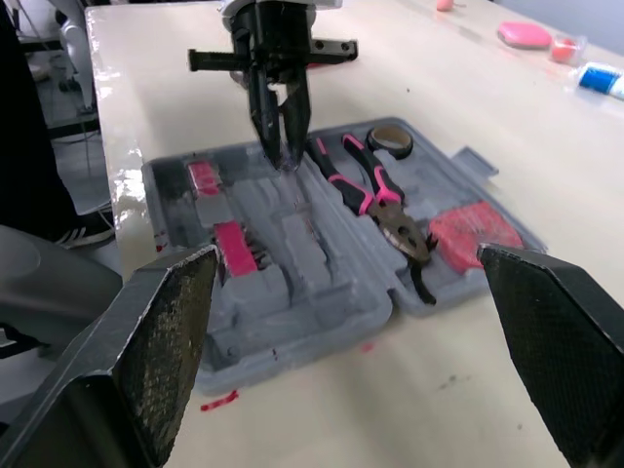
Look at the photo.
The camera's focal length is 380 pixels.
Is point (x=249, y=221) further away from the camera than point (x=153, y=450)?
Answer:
Yes
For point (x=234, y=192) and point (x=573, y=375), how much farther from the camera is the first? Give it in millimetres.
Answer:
233
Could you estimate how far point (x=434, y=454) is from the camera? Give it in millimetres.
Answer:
186
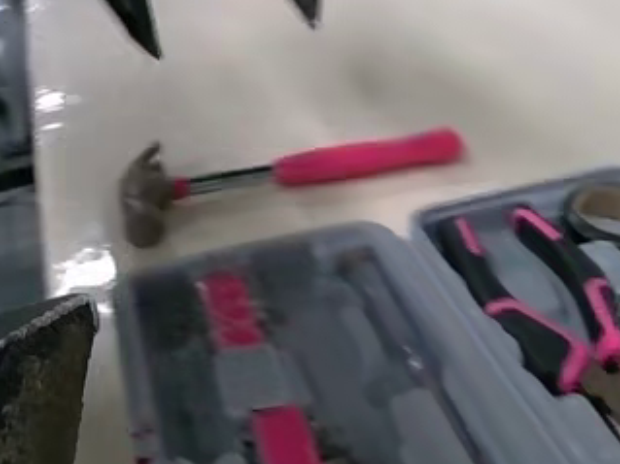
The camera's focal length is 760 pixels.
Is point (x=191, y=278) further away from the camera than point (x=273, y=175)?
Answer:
No
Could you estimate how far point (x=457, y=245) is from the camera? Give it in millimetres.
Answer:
313
